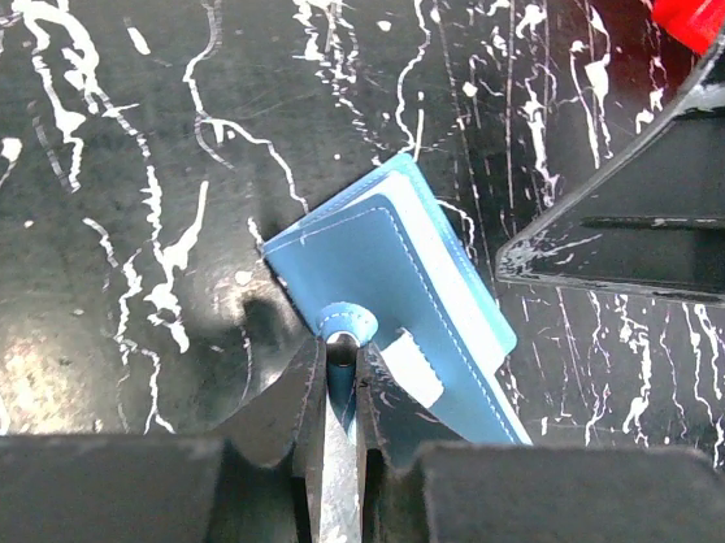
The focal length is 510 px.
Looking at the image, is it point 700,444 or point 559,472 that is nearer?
point 559,472

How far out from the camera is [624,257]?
0.175m

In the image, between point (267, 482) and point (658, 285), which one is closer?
point (267, 482)

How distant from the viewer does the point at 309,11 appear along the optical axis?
211 millimetres

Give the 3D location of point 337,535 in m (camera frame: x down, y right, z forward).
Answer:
(0.111, -0.011, 0.208)

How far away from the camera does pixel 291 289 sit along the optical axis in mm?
190

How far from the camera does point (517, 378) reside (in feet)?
0.803

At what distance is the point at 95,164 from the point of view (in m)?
0.179

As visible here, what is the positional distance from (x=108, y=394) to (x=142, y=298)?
0.037 metres

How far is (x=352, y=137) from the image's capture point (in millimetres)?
217

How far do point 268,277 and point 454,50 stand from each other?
136mm

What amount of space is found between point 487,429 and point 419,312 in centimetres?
4.5

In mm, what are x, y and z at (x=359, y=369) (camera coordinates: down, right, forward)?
(23, -1, 118)

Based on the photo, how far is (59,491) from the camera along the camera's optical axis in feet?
0.100

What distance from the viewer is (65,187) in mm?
175

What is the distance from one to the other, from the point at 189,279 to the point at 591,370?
203 millimetres

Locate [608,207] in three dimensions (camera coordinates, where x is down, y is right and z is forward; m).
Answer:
(-0.022, 0.085, 0.177)

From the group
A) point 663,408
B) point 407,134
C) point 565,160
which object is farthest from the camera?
point 663,408

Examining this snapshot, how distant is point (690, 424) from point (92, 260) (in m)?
0.317

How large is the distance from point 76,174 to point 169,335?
2.61 inches

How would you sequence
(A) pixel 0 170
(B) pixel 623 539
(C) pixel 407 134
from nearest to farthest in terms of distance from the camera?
(B) pixel 623 539, (A) pixel 0 170, (C) pixel 407 134

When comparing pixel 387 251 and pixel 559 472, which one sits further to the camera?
pixel 387 251

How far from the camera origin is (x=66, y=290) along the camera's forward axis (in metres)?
0.174
